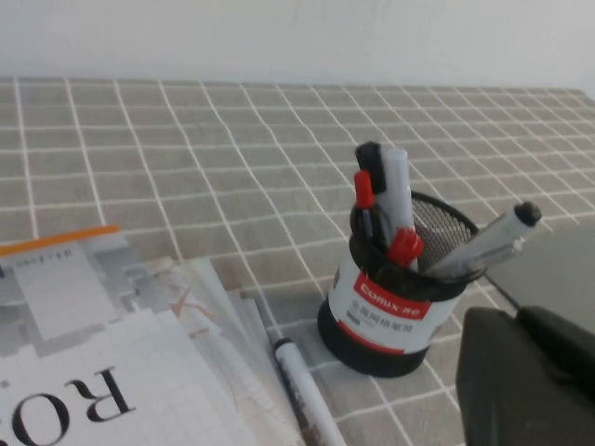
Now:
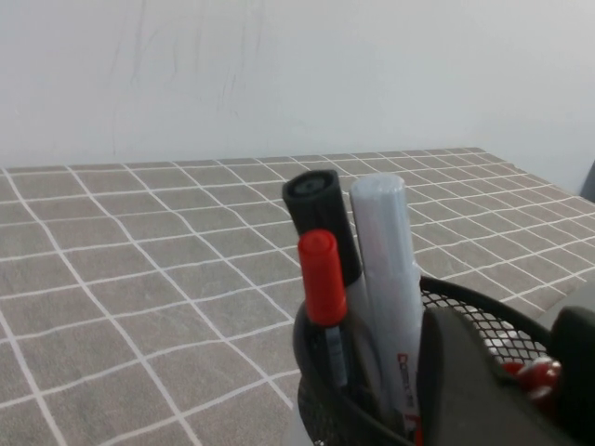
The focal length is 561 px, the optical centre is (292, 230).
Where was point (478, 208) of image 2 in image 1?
[546, 148]
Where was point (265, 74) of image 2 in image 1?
[390, 20]
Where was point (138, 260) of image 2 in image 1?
[280, 157]
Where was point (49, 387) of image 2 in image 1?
[231, 220]
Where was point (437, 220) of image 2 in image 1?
[504, 155]
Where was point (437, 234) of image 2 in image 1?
[499, 166]
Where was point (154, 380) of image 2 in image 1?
[284, 227]
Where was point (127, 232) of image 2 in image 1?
[275, 137]
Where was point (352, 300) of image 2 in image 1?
[379, 200]
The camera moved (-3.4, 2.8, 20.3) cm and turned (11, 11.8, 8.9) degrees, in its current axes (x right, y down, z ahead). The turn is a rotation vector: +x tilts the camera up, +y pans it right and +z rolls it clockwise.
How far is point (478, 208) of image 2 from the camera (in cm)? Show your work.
In image 1: (546, 148)
Lens distortion: small
Corrected for the turn = (546, 148) rotated by (-11, -11.8, -8.9) degrees = (408, 231)
Parallax in x = 408 - 478 = -70 px
Pixels from centre = 408 - 292 = 116 px
Depth = (focal length × move right - pixels from centre × move ahead) / parallax = (561 × (-3.4) - 116 × 20.3) / (-70) = (-1907.4 - 2354.8) / (-70) = -4262.2 / (-70) = 60.9 cm
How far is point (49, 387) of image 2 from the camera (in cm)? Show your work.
In image 1: (231, 220)
Lens distortion: small
Corrected for the turn = (231, 220) rotated by (-11, -11.8, -8.9) degrees = (115, 350)
Parallax in x = 115 - 49 = 66 px
Pixels from centre = 115 - 292 = -177 px
Depth = (focal length × move right - pixels from centre × move ahead) / parallax = (561 × (-3.4) - (-177) × 20.3) / 66 = (-1907.4 - (-3593.1)) / 66 = 1685.7 / 66 = 25.5 cm
